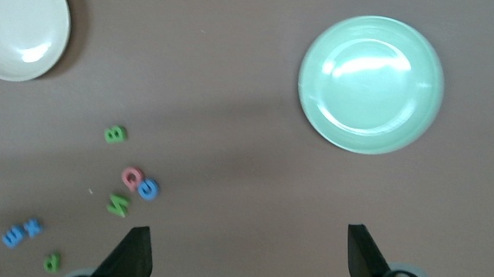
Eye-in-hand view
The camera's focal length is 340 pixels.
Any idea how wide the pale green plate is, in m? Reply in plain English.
Around 0.202 m across.
